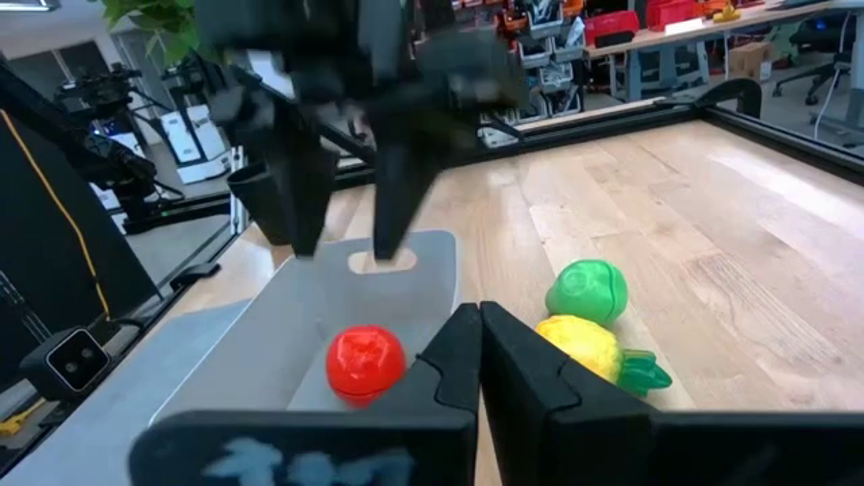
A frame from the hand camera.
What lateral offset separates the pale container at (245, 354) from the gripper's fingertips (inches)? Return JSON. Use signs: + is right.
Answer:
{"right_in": -5.4}
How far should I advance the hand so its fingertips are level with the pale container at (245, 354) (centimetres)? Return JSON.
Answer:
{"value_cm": 15.2}
